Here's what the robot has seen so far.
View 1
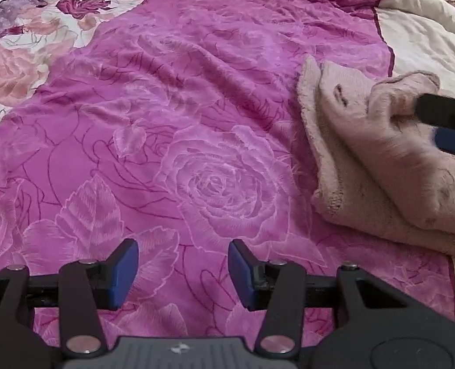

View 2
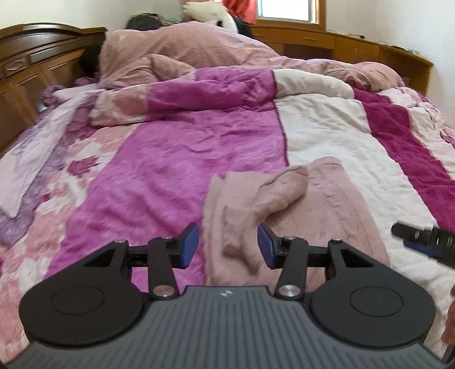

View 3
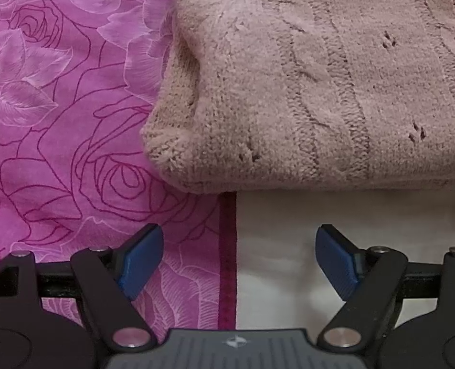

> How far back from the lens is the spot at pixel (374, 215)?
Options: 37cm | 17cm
17cm
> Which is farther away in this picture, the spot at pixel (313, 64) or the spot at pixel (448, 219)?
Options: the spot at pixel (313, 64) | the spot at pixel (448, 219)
the spot at pixel (448, 219)
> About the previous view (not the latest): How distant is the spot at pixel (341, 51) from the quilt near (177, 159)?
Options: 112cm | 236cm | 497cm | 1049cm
236cm
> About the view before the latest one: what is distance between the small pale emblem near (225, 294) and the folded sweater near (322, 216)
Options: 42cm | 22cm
22cm
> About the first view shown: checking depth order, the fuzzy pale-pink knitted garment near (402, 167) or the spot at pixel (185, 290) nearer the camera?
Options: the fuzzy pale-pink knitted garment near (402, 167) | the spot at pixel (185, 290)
the spot at pixel (185, 290)
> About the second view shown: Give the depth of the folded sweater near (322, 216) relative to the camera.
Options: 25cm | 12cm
25cm
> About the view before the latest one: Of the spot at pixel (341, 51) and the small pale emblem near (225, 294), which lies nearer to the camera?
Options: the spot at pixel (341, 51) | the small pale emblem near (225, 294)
the small pale emblem near (225, 294)
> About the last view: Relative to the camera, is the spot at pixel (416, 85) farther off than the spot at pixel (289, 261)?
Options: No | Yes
No
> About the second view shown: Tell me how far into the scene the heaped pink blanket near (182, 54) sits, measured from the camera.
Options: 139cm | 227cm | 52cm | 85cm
85cm
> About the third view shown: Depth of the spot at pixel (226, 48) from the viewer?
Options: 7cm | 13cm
13cm
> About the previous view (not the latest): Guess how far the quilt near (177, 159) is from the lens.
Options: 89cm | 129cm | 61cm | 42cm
42cm
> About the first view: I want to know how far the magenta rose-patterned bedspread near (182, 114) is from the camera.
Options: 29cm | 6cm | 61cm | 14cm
29cm
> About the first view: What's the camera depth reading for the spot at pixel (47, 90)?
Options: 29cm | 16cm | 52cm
29cm
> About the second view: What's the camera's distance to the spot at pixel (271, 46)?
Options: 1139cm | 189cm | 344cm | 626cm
189cm
